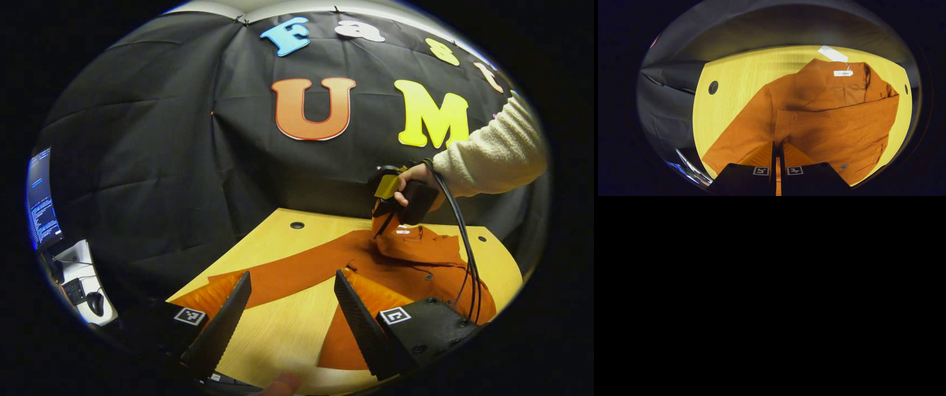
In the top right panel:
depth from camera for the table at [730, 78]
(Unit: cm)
29.0 cm.
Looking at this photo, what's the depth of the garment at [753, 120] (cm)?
22.4 cm.
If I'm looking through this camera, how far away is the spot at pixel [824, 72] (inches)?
7.9 in.
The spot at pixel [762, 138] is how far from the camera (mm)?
208 mm.
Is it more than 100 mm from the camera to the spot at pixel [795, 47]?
Yes.
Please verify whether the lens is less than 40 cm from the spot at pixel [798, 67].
Yes.
